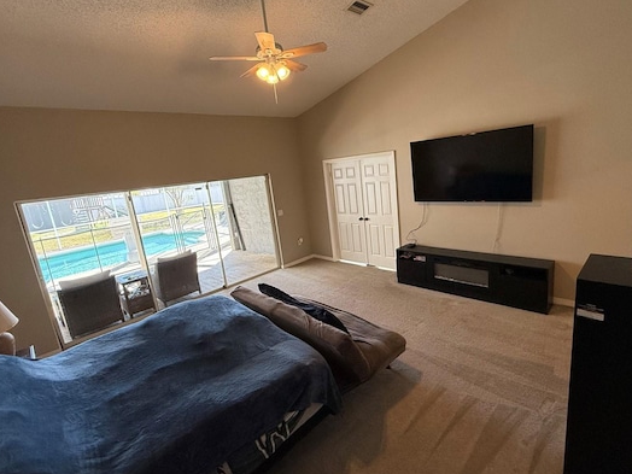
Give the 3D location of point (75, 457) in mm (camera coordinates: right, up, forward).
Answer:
(-1094, -1008, 1515)

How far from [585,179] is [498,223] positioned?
1.00 meters

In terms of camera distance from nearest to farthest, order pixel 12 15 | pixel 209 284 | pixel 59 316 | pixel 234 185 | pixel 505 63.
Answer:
pixel 12 15, pixel 505 63, pixel 59 316, pixel 209 284, pixel 234 185

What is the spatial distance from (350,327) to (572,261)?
2.72m

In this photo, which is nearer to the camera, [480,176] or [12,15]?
[12,15]

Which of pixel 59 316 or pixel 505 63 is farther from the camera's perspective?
pixel 59 316

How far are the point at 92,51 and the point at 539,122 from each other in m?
4.68

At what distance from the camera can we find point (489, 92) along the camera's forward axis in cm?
365

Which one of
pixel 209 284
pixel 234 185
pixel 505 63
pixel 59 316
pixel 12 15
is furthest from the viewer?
pixel 234 185

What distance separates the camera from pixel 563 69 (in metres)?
3.10

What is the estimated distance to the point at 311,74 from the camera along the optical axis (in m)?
4.42

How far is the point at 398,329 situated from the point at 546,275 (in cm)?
176

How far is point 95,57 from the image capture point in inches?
122

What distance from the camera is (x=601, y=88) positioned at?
115 inches

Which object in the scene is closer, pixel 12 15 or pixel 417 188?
pixel 12 15

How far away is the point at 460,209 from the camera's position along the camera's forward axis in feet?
13.9

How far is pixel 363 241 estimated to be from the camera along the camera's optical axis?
5.70 m

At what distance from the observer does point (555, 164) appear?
3.33 m

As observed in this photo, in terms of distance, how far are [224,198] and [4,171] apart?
455 cm

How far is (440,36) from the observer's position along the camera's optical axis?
3.86 meters

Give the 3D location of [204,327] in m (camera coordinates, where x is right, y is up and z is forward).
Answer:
(-0.88, -0.72, 2.56)

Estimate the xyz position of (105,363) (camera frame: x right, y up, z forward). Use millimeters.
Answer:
(-1460, -881, 2285)

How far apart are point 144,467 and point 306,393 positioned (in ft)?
3.00
